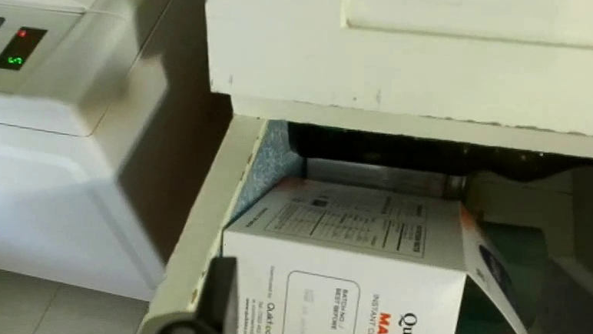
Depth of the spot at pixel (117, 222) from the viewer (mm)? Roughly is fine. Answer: 414 mm
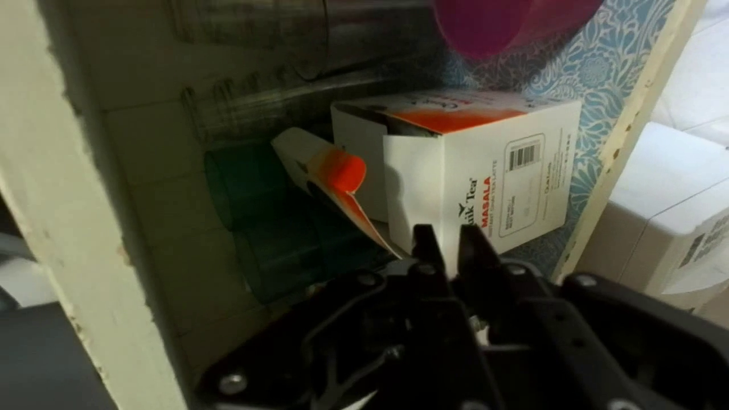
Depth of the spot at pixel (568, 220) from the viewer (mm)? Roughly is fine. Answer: 319 mm
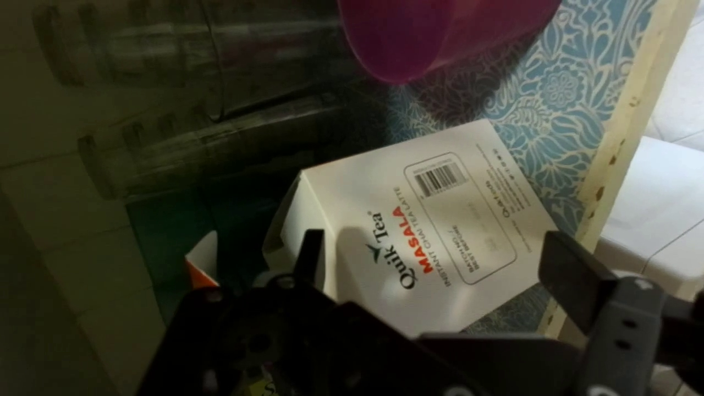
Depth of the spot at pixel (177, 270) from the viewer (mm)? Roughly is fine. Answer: 331 mm
